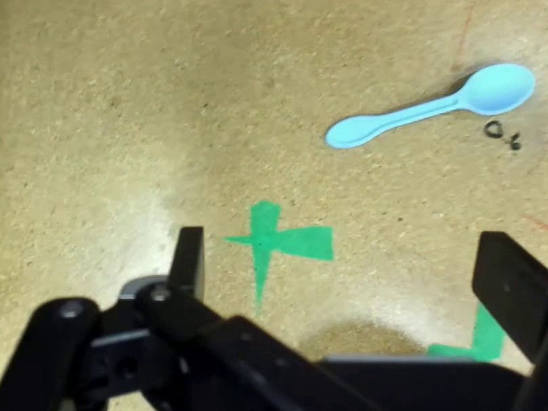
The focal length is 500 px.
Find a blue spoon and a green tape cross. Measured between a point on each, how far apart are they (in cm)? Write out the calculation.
Blue spoon: at (499, 88), depth ~ 33.6 cm
Green tape cross: at (305, 242), depth ~ 33.8 cm
Difference across the image ~ 16.6 cm
Depth difference = 33.8 - 33.6 = 0.2 cm
Total distance = sqrt(difference across the image**2 + depth difference**2) = sqrt(16.6**2 + 0.2**2) = 16.6 cm
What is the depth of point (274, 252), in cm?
33.7
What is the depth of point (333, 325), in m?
0.34
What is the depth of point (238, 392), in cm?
8.5
